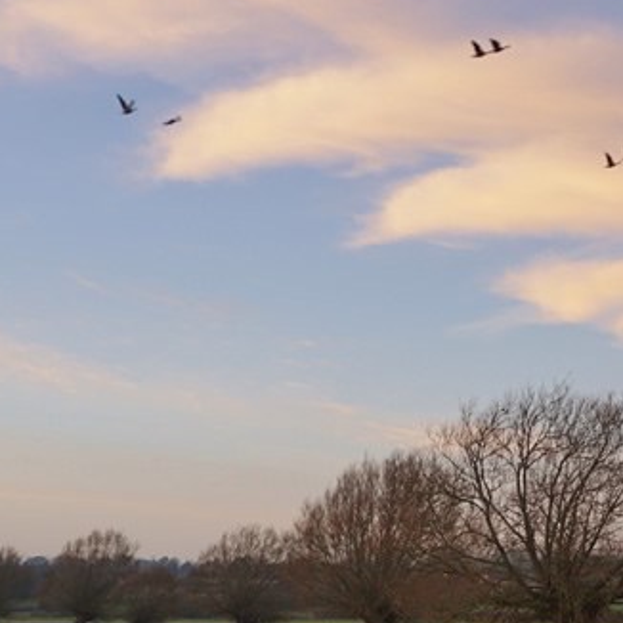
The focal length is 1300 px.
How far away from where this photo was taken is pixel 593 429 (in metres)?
51.6

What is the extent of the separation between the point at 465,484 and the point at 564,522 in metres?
4.61

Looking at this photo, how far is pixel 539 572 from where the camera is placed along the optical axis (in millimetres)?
47507

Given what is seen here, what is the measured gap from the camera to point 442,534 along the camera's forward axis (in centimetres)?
4984

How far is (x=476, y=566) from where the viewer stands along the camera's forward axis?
159ft

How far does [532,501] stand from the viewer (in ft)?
163

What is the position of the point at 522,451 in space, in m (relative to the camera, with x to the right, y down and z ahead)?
(8.36, 5.62, 51.35)

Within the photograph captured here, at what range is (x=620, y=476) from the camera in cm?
4879

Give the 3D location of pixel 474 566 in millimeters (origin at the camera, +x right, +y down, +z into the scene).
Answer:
(6154, 9654, 48535)

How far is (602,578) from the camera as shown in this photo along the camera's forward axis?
152 ft

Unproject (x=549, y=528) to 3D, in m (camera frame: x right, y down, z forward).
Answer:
(8.81, 8.08, 47.87)

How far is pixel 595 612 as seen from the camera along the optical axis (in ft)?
154

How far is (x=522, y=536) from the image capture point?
48611 mm
